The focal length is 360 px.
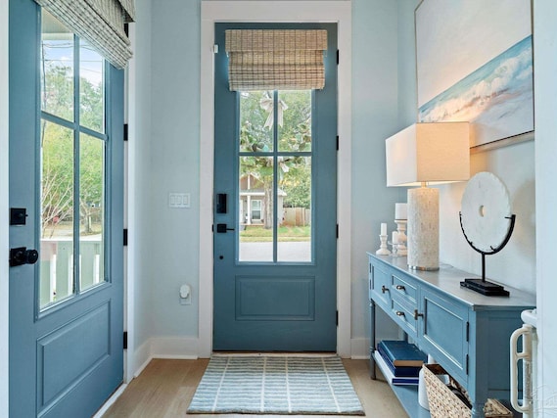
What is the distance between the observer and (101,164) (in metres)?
2.01

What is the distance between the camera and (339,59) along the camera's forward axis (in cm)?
269

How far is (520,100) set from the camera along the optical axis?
1.41 meters

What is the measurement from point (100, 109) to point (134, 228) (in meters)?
0.78

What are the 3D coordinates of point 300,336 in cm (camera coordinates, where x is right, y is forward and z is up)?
(16, 271, -96)

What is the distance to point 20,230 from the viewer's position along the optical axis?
1325mm

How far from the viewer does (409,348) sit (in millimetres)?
2155

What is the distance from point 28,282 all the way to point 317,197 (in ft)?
6.18

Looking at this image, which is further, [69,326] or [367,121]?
[367,121]

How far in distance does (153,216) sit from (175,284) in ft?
1.75

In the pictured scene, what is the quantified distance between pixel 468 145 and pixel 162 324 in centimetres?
233

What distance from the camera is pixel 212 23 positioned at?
8.75 feet

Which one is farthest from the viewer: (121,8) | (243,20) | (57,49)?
(243,20)

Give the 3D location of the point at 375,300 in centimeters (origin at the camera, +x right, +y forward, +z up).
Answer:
(59, 222, -56)

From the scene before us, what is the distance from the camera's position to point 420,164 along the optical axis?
5.29 feet

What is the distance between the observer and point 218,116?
2.70 m

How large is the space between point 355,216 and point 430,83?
3.35 ft

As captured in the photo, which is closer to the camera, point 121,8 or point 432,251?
point 432,251

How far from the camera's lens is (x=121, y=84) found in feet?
7.25

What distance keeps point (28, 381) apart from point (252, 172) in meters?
1.81

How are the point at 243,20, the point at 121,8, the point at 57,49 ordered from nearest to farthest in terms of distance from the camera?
the point at 57,49 < the point at 121,8 < the point at 243,20

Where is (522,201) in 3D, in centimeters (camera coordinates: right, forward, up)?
(94, 141, 3)

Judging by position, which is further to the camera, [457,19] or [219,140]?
[219,140]
